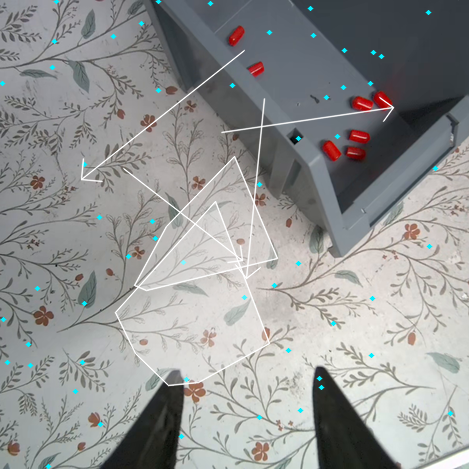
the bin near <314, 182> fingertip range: 105 mm
